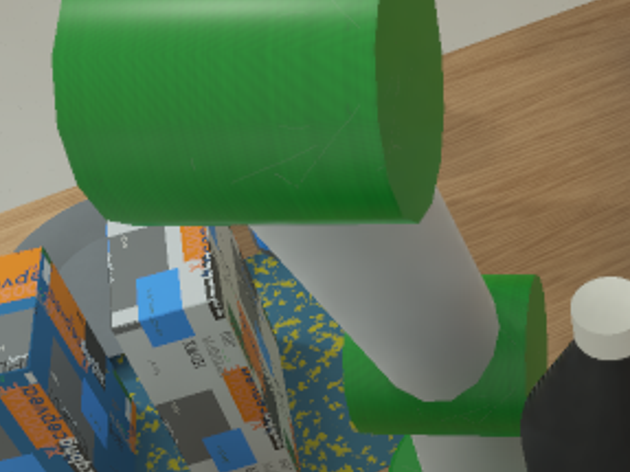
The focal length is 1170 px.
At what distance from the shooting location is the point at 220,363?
2.285ft

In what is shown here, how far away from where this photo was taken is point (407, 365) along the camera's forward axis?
22.06 inches

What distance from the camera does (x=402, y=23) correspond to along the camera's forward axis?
362mm

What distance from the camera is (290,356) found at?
34.91 inches

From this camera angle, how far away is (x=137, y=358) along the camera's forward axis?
0.683m

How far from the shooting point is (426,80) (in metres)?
0.393

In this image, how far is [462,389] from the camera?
1.995ft

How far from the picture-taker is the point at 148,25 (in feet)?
1.171
